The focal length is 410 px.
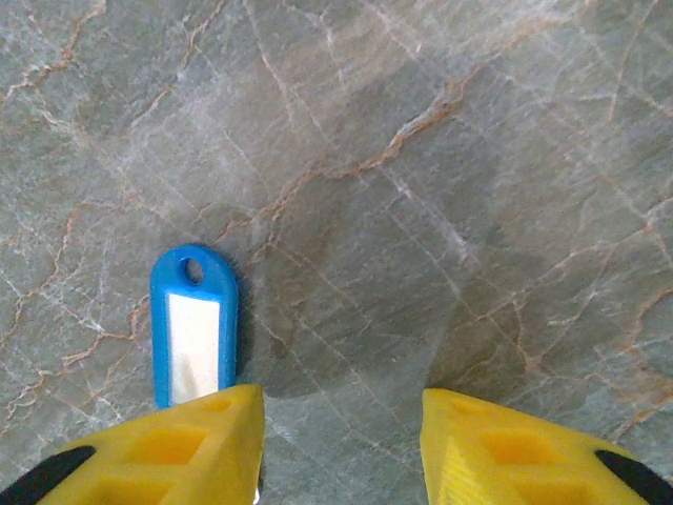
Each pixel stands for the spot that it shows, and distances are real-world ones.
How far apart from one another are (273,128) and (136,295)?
52mm

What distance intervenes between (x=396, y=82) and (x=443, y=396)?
6.1 centimetres

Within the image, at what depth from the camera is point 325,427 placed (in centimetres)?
9.8

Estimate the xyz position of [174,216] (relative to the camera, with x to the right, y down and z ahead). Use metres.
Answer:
(-0.036, -0.007, 0.089)

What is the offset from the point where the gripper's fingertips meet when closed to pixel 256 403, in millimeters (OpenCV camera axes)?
(-18, -3, -8)

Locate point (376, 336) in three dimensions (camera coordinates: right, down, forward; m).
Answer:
(0.008, 0.019, 0.089)

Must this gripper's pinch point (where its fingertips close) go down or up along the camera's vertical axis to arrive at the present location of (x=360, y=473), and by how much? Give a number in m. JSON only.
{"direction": "down", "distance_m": 0.020}

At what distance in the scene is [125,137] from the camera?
0.282 ft

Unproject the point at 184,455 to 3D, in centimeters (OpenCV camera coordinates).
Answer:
(-2.8, 3.7, 7.3)

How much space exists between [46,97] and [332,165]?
0.064 meters

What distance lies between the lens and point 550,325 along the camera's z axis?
8.1 centimetres

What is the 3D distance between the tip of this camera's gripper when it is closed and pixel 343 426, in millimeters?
8

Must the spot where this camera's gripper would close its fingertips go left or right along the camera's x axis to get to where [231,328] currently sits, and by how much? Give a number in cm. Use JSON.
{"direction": "left", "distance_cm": 2.5}

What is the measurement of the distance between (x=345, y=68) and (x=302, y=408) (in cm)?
7.5

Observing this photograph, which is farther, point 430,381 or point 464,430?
point 430,381

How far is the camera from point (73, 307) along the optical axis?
10.2cm

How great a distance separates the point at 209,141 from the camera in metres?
0.083

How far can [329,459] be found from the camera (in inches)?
3.98

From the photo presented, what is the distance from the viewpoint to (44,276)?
0.331ft

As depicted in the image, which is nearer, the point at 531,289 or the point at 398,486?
the point at 531,289

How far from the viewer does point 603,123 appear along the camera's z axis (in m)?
0.069

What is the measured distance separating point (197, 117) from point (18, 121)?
4.3 cm

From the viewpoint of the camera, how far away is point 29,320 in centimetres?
10.6
